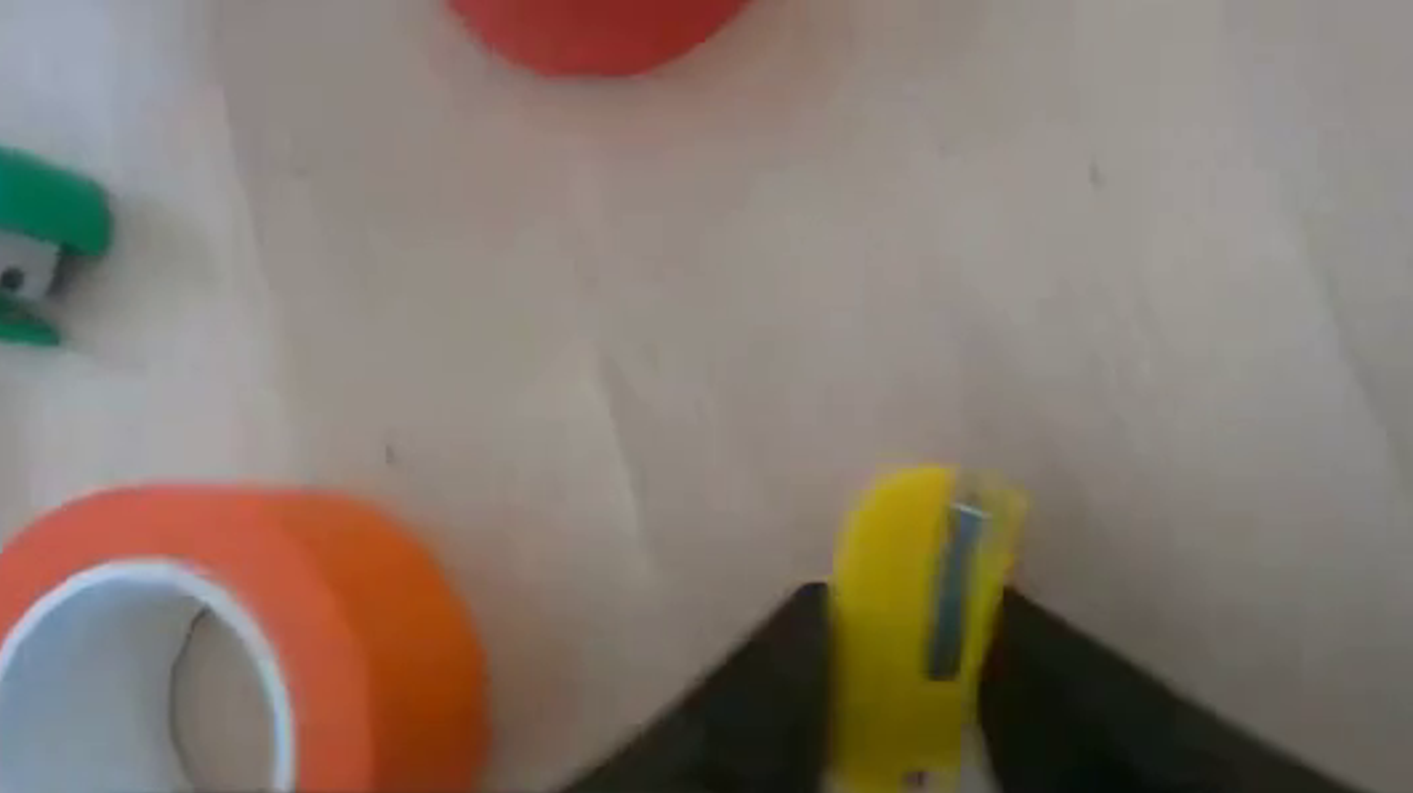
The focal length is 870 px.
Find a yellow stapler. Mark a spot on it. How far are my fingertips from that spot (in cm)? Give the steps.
Where the fingertips would meet: pixel (911, 623), depth ≈ 10.9 cm
Yellow stapler: pixel (911, 626), depth ≈ 9.8 cm
Ahead = object depth - fingertip depth = 9.8 - 10.9 = -1.1 cm
Right of the fingertips ≈ -0.1 cm
Down from the fingertips ≈ -0.2 cm
Distance = √(ahead² + right² + down²) = √((-1.1)² + (-0.1)² + (-0.2)²) = 1.1 cm
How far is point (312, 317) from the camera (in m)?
0.129
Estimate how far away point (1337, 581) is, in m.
0.104
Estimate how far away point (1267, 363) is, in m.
0.107
